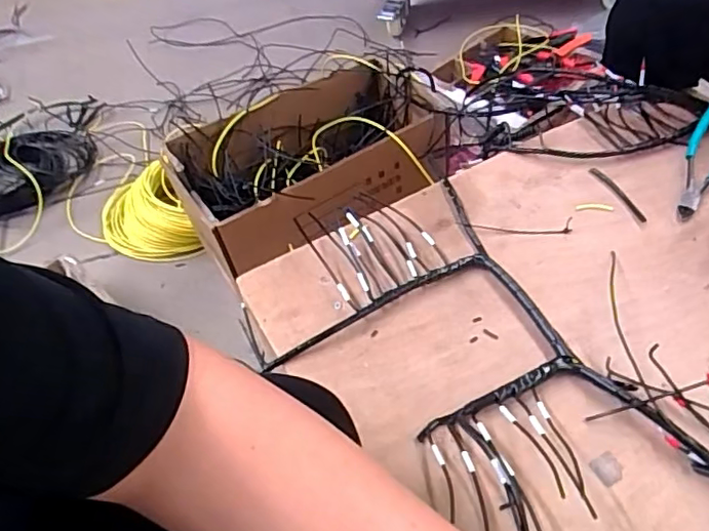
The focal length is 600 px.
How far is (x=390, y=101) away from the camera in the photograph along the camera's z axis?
95.6cm

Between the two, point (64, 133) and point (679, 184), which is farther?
point (64, 133)

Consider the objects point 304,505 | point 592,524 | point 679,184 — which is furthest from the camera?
point 679,184

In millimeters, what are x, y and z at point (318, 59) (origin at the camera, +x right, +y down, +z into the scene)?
(-78, -466, 1342)

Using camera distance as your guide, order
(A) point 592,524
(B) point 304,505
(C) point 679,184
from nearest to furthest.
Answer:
(B) point 304,505
(A) point 592,524
(C) point 679,184

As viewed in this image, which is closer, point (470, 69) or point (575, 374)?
point (575, 374)

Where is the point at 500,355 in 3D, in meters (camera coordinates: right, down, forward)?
(0.139, 0.085, 0.560)

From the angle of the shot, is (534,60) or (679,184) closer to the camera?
(679,184)

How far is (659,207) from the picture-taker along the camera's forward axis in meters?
0.648

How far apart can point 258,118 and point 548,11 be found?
0.985 meters

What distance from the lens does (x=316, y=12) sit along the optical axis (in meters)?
1.556

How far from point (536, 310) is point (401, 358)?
0.459 ft

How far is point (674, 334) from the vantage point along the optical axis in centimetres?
54.9

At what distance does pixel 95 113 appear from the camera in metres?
1.341

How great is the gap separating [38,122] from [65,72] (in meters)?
0.233

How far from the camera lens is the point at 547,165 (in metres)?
0.701

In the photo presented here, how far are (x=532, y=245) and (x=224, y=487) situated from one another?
44.5cm

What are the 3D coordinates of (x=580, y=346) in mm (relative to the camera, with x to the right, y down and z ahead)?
(213, 77, 549)

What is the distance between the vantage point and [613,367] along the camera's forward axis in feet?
1.734

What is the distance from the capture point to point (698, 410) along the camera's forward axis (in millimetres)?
486

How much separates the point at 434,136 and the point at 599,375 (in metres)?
0.465

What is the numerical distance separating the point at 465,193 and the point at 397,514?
451mm

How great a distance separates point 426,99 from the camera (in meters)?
0.911
